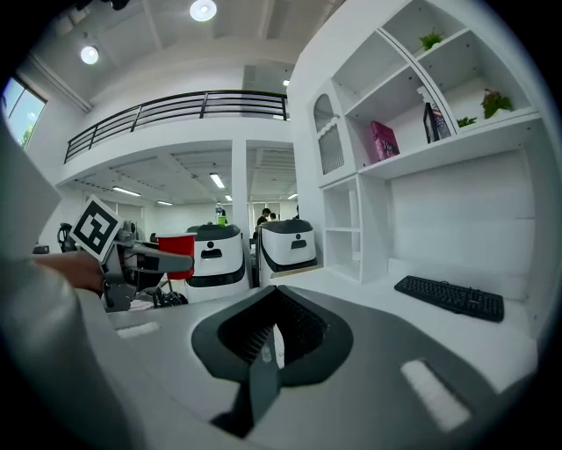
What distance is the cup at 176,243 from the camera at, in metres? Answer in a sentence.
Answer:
The camera sees the cup at 176,243 at a depth of 0.18 m.
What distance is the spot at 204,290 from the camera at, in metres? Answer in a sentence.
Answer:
The camera sees the spot at 204,290 at a depth of 0.91 m.
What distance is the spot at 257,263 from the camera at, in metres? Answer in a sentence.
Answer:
The camera sees the spot at 257,263 at a depth of 1.44 m.
